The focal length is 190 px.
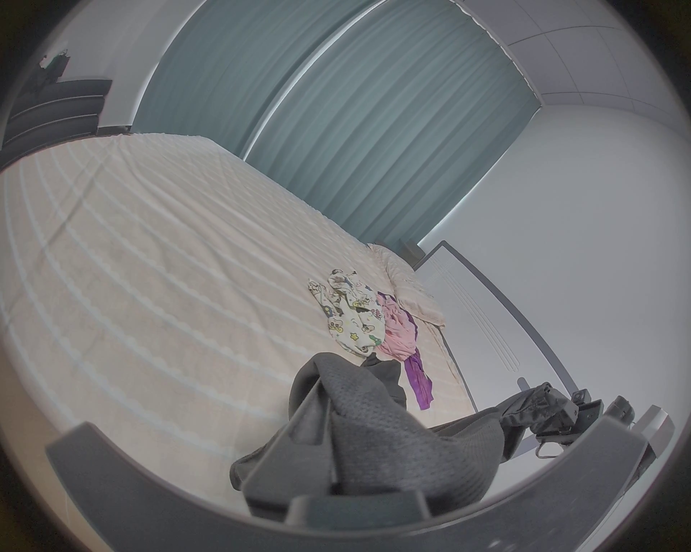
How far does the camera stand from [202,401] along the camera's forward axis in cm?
20.0

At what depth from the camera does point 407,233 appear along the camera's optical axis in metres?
1.786

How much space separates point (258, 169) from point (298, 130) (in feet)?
1.546

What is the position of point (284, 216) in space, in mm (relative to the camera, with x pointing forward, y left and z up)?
(854, 292, 288)

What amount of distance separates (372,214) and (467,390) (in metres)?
1.512

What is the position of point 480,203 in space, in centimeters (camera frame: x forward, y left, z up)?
(132.3, -116.7, 62.3)

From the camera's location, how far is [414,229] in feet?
5.781

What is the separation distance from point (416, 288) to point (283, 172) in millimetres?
1404

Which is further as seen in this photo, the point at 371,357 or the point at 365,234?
the point at 365,234

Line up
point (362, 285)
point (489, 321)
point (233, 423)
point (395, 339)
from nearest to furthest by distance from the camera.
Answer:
point (233, 423) < point (395, 339) < point (362, 285) < point (489, 321)

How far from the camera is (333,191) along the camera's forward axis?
153.6 cm

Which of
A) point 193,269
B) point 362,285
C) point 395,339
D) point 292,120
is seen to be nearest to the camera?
point 193,269

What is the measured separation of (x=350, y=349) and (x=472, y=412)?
2.383 feet

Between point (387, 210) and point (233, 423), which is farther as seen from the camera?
point (387, 210)

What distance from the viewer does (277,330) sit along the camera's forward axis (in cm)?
39.3

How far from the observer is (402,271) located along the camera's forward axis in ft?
3.884

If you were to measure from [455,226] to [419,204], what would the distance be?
387mm

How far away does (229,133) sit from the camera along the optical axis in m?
1.188

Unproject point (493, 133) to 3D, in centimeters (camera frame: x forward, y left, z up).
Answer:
(119.1, -141.5, 135.7)

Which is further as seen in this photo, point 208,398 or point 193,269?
point 193,269

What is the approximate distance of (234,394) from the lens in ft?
0.792

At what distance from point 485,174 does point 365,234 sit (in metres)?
1.366

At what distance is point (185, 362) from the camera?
221 mm
